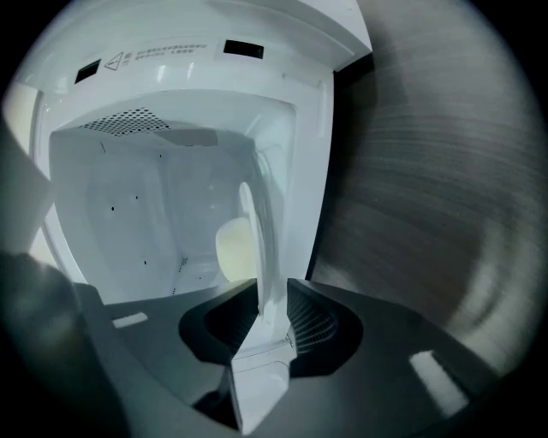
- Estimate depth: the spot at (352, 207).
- 3.3 in
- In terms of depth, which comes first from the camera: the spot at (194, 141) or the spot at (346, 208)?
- the spot at (346, 208)
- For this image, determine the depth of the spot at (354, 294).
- 2.5 in
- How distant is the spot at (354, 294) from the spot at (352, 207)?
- 2.3 in
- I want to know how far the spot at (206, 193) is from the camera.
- 11.8 in
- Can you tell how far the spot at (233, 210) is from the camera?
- 13.2 in
